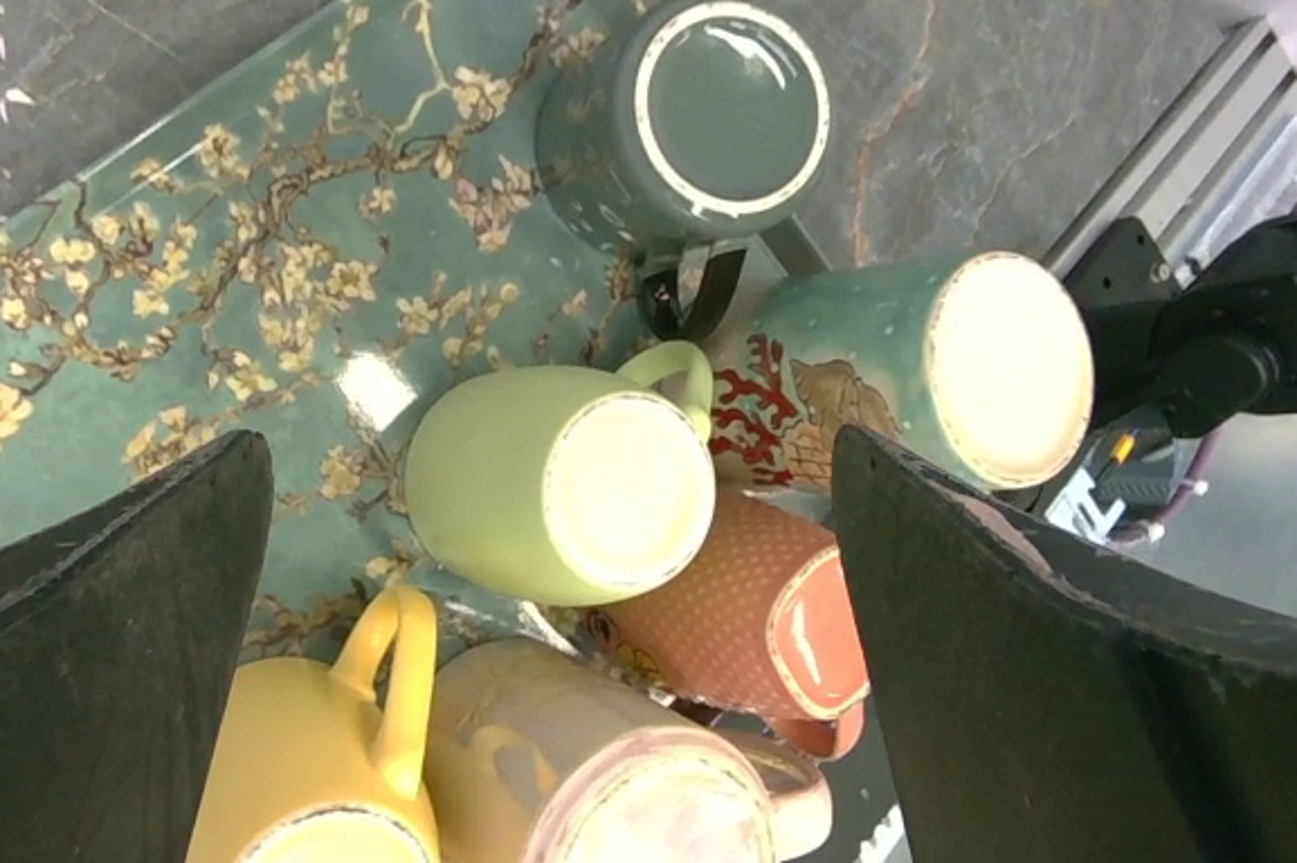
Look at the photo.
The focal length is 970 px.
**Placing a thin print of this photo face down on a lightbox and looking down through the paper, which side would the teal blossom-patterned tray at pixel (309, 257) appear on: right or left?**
Right

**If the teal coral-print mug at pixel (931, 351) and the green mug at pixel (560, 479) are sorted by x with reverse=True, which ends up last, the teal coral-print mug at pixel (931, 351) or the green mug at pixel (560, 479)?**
The green mug

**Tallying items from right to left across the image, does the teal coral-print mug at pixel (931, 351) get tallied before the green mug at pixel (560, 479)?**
Yes

